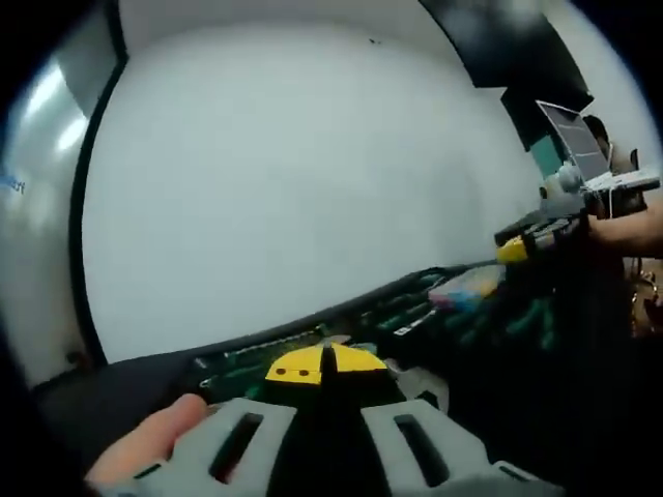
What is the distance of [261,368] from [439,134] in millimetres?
1283

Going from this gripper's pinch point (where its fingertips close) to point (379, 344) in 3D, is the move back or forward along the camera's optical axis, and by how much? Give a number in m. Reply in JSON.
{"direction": "forward", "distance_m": 0.097}

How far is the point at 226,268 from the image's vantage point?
58.2 cm

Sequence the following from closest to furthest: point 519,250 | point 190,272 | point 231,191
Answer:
1. point 519,250
2. point 190,272
3. point 231,191

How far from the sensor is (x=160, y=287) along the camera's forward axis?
0.492 m

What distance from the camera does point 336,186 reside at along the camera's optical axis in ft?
2.441

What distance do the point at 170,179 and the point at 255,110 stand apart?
0.409 m

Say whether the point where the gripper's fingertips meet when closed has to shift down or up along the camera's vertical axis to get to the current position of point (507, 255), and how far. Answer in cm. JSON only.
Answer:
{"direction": "up", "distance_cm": 3.9}

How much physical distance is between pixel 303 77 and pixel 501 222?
1.414 meters

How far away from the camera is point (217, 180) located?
604 millimetres

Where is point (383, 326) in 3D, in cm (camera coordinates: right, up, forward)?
(6.5, -10.6, 27.6)

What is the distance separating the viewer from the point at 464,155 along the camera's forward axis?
3.428ft

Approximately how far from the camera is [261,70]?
71.2cm

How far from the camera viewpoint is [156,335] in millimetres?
460

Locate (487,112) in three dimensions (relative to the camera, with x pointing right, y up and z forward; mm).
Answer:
(1355, 1210, 1312)

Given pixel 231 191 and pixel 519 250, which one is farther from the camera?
pixel 231 191

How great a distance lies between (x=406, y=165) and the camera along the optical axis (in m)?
0.873

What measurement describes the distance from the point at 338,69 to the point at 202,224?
992 mm

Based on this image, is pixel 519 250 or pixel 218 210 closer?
pixel 519 250

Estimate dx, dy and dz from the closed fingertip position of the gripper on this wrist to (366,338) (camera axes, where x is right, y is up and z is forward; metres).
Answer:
(0.040, -0.061, 0.127)

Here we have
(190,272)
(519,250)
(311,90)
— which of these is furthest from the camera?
(311,90)

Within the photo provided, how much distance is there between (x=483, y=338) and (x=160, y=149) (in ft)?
3.134

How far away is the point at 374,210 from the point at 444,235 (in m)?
0.379

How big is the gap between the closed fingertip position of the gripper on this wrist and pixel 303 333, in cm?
24.0

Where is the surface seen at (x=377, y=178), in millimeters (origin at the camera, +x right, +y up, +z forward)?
(163, 269, 810)

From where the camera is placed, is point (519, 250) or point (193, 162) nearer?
point (519, 250)

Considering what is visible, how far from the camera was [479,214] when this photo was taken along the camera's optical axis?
102.1 cm
